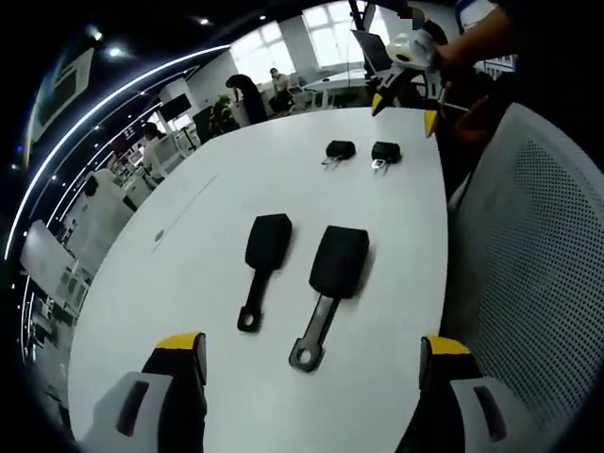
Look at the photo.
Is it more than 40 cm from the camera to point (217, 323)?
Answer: no
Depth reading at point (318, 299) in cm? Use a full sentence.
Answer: The camera is separated from point (318, 299) by 21.0 cm.
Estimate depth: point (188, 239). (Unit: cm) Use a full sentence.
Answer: Point (188, 239) lies at roughly 35.4 cm from the camera.
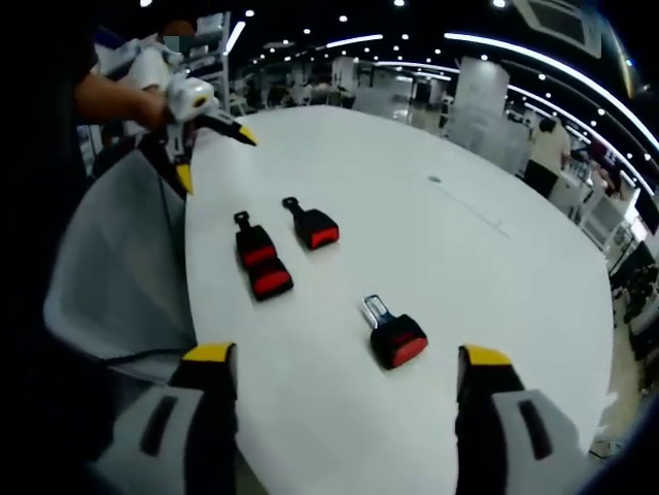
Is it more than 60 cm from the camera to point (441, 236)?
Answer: no
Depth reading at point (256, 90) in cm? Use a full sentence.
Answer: The camera is separated from point (256, 90) by 348.7 cm.
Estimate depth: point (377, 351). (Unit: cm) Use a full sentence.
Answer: Point (377, 351) lies at roughly 21.0 cm from the camera.
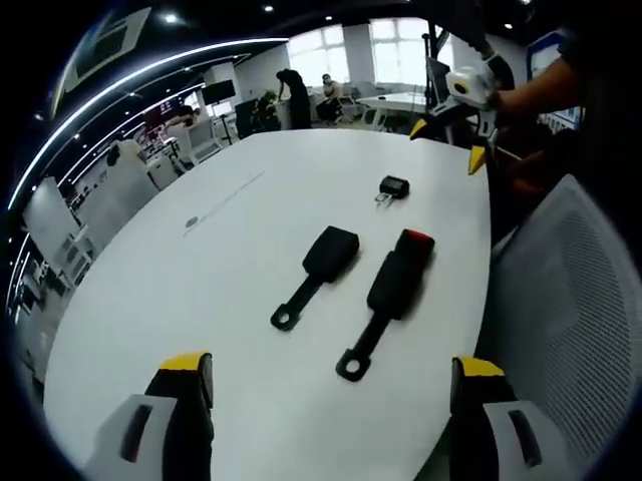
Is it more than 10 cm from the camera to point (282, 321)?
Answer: yes
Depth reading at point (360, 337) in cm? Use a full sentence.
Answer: The camera is separated from point (360, 337) by 21.5 cm.
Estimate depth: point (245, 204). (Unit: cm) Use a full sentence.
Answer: Point (245, 204) lies at roughly 43.7 cm from the camera.
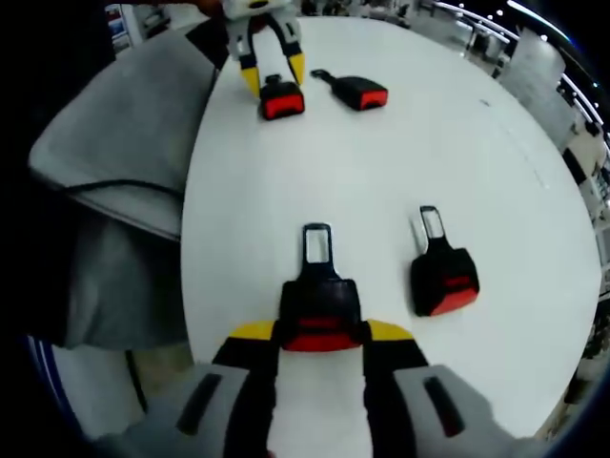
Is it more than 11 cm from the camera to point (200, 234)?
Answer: yes
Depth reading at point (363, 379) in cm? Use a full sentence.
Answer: The camera is separated from point (363, 379) by 11.4 cm.
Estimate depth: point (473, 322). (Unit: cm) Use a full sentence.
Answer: Point (473, 322) lies at roughly 12.0 cm from the camera.
